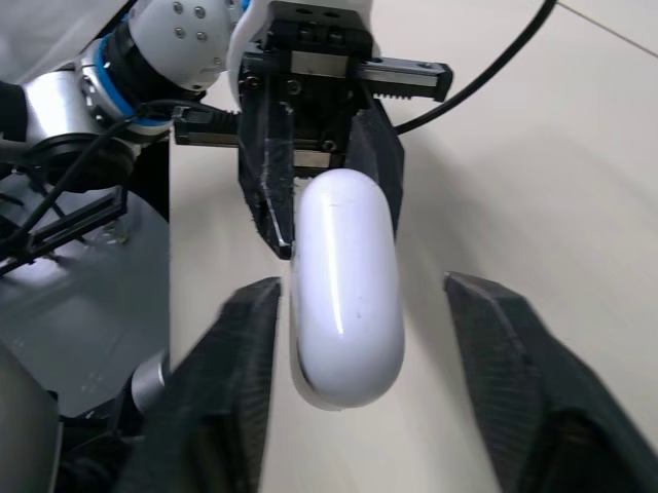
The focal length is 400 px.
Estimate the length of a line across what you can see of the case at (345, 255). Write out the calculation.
Real size ≈ 5.2 cm
Edge pixels: (344, 168), (349, 408)
Size in the image = sqrt((349 - 344)^2 + (408 - 168)^2) = 240 px
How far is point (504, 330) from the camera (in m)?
0.072
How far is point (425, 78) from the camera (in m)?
0.155
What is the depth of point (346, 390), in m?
0.077
